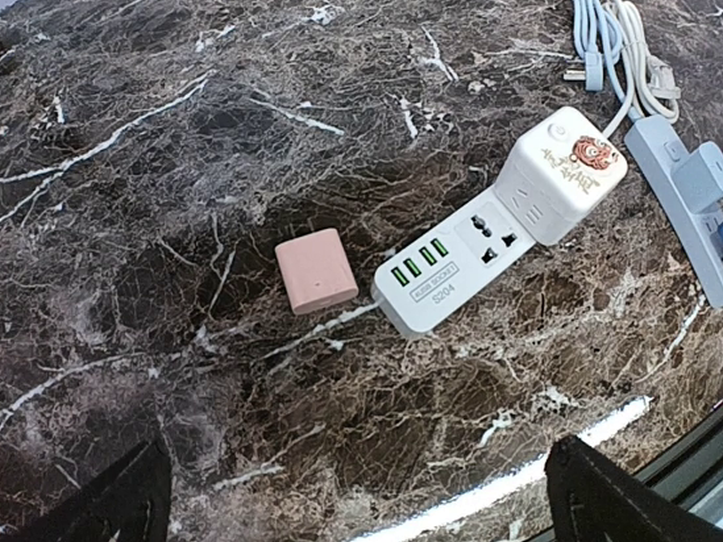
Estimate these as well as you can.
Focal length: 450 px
Were the pink block at column 319, row 280 swapped with the white power strip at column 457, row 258, would the pink block at column 319, row 280 move toward the left side of the frame? -> no
To keep the pink block at column 319, row 280 from colliding with the white power strip, which sideways direction in the image should it not be moved, right or left? -> right
